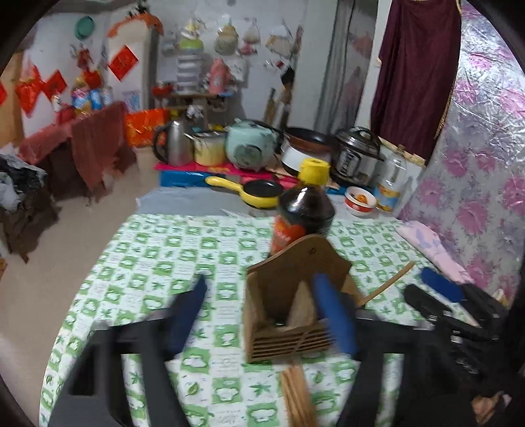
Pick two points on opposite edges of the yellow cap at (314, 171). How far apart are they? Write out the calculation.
Actual span ≈ 3.3 cm
Opposite edges: (300, 168), (329, 175)
Span in the image = √((329 − 300)² + (175 − 168)²) = 30 px
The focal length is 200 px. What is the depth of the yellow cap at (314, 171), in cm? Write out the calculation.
Depth = focal length × actual span ÷ span in the image = 200 × 3.3 ÷ 30 = 22.0 cm
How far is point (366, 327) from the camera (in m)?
0.079
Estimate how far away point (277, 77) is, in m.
1.800
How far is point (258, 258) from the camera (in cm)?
45.1
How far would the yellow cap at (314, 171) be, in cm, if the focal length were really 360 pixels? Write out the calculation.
Depth = focal length × actual span ÷ span in the image = 360 × 3.3 ÷ 30 = 39.6 cm
